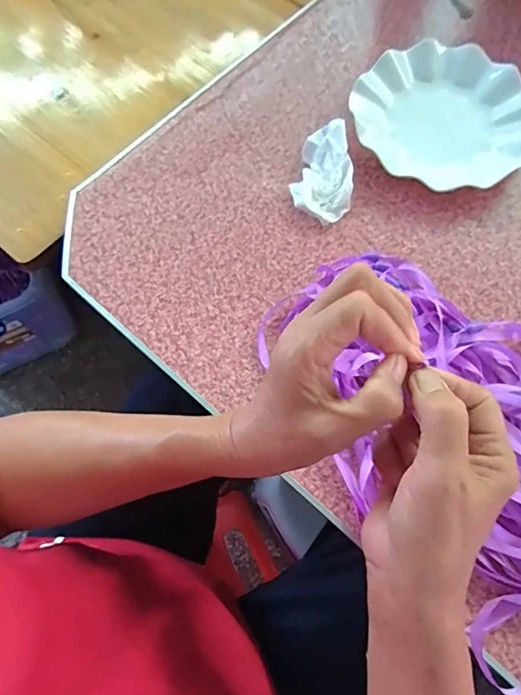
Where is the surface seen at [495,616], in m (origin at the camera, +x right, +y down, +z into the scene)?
(0.175, 0.200, 0.307)

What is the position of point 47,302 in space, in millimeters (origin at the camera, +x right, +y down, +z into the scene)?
(-497, -100, 1117)

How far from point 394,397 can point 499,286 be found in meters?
0.260

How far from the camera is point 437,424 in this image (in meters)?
0.209

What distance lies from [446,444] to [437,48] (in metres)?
0.473

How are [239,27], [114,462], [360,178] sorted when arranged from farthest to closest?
[239,27] > [360,178] > [114,462]

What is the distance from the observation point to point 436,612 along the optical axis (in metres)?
0.202

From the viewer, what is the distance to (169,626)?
0.987 feet

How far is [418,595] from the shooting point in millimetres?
205

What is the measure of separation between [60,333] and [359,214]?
0.957m

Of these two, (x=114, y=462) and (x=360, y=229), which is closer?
(x=114, y=462)

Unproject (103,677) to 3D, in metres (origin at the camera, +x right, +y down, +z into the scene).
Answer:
(-0.079, 0.166, 0.221)

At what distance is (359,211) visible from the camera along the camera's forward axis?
0.449m

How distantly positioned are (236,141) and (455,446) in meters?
0.401

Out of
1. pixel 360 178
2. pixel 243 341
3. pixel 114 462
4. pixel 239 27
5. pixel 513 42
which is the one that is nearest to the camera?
pixel 114 462

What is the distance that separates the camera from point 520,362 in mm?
377

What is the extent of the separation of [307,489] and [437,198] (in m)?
0.312

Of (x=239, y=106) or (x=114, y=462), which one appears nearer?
(x=114, y=462)

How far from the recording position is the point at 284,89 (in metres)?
0.511

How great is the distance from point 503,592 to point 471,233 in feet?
1.052

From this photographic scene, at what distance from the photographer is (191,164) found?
1.581ft

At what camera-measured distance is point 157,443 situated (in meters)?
0.292

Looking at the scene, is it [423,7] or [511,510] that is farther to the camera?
[423,7]
